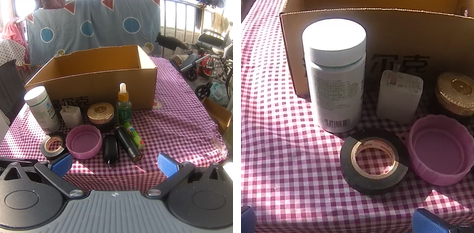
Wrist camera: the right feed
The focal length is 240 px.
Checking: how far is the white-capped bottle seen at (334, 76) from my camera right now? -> Looks like 18.9 centimeters.
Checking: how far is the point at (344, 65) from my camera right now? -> Looks like 18.4 centimeters.
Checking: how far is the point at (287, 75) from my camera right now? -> Looks like 30.0 centimeters.
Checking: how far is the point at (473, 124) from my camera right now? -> Looks like 26.8 centimeters.
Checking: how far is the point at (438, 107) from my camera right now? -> Looks like 25.3 centimeters.
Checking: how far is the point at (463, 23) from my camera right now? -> Looks like 21.7 centimeters.
